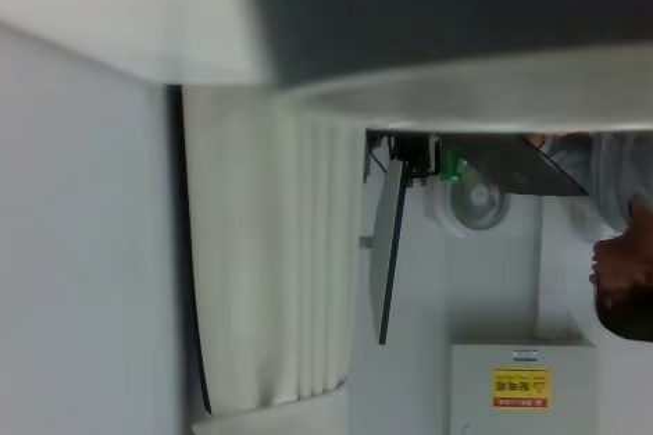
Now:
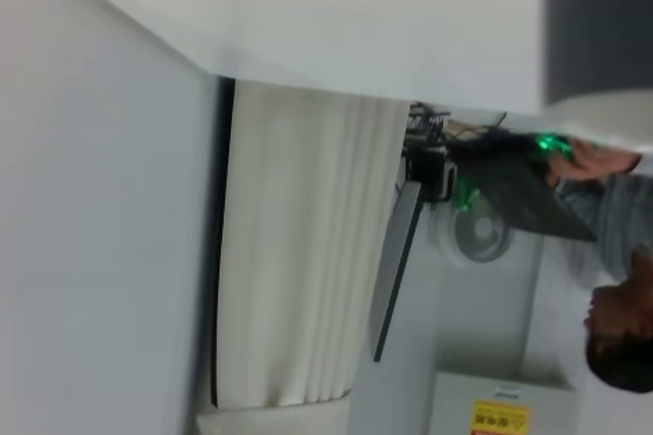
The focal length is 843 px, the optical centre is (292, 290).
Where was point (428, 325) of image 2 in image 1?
[437, 299]
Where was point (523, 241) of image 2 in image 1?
[521, 203]
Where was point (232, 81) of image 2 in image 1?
[179, 87]
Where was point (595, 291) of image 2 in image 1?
[596, 245]
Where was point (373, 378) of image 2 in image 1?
[382, 359]
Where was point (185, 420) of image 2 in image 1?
[181, 427]
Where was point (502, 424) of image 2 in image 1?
[523, 388]
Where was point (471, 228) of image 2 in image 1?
[467, 197]
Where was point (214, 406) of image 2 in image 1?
[208, 412]
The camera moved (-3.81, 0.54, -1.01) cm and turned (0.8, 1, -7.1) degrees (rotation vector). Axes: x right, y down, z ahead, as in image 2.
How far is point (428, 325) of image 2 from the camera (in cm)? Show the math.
In image 1: (437, 299)
Lens distortion: small
Corrected for the turn = (437, 299) rotated by (-0.8, -1, 7.1) degrees = (419, 328)
Parallax in x = 419 - 428 = -9 px, too small to triangulate
Depth by eye ≈ 328.3 cm
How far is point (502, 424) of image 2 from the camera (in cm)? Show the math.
In image 1: (523, 388)
Lens distortion: small
Corrected for the turn = (523, 388) rotated by (-0.8, -1, 7.1) degrees = (493, 426)
Parallax in x = 493 - 502 = -9 px, too small to triangulate
Depth by eye ≈ 323.6 cm
